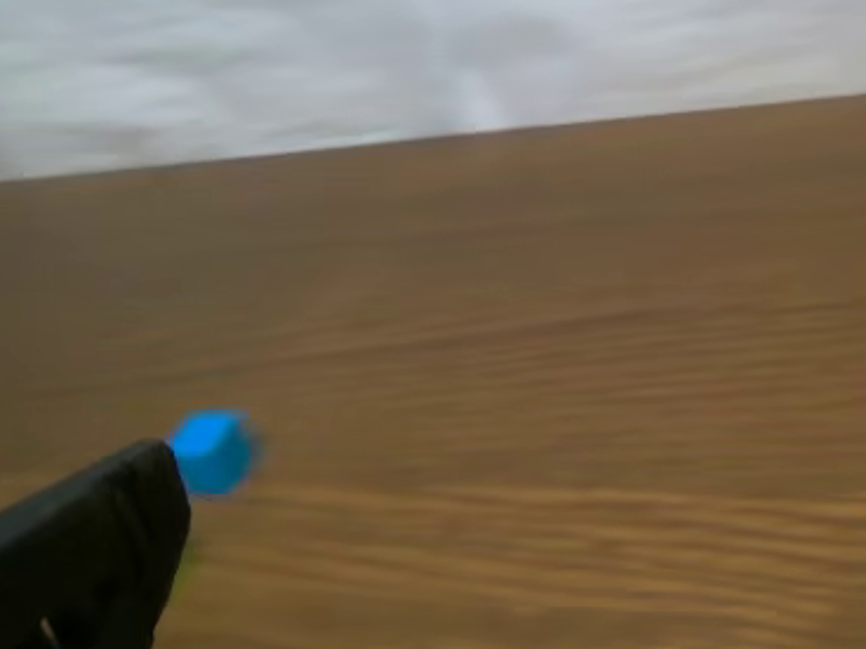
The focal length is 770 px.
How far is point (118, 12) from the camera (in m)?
0.675
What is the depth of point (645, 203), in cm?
51.5
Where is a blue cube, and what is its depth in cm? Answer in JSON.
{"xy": [215, 452], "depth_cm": 35.1}
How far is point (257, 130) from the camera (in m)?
0.719
